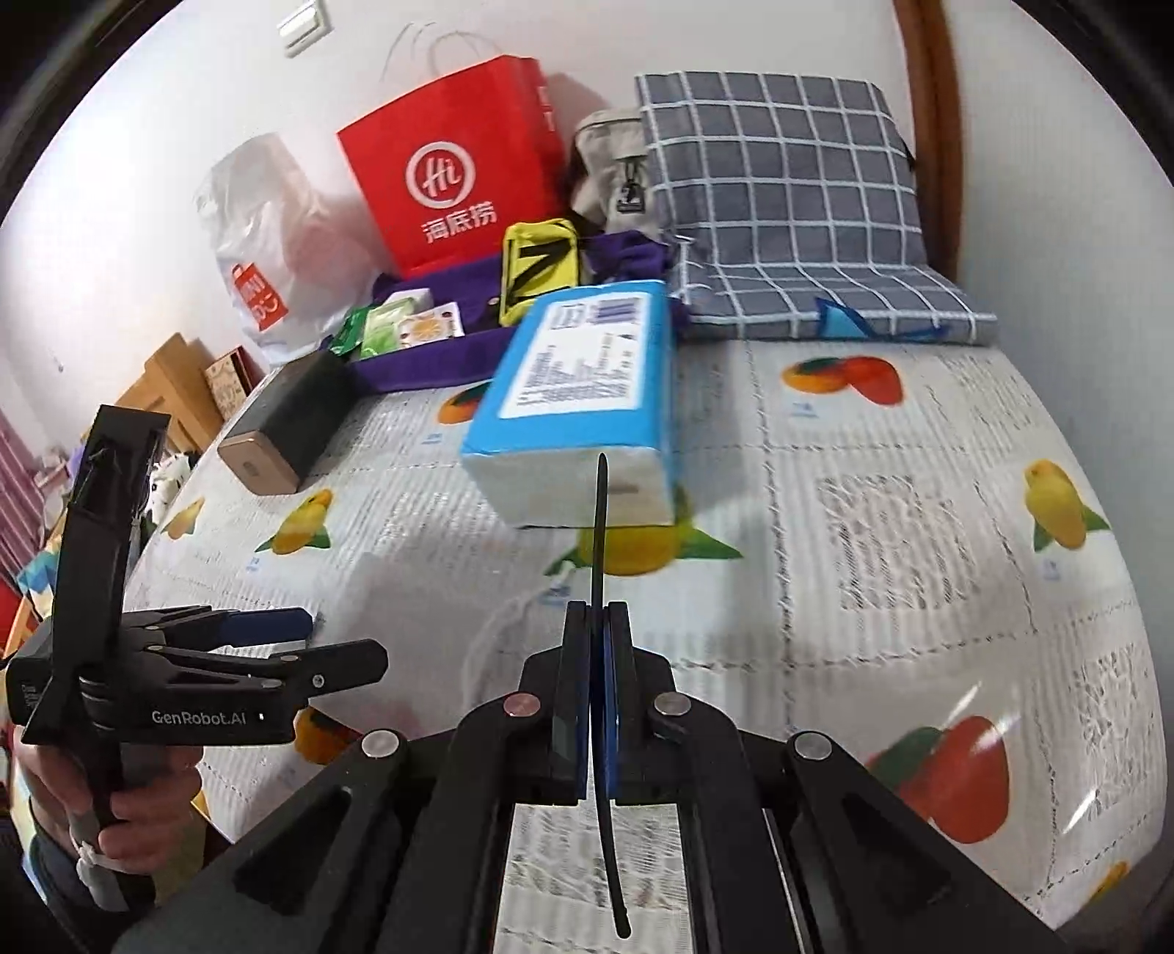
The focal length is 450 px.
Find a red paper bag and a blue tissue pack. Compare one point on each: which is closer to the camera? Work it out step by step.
Red paper bag: at (458, 160), depth ≈ 37.1 cm
Blue tissue pack: at (580, 385), depth ≈ 20.1 cm
Comparison: 20.1 < 37.1
Closer: blue tissue pack
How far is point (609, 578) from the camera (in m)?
0.20
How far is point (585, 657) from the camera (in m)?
0.09
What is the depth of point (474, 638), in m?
0.19
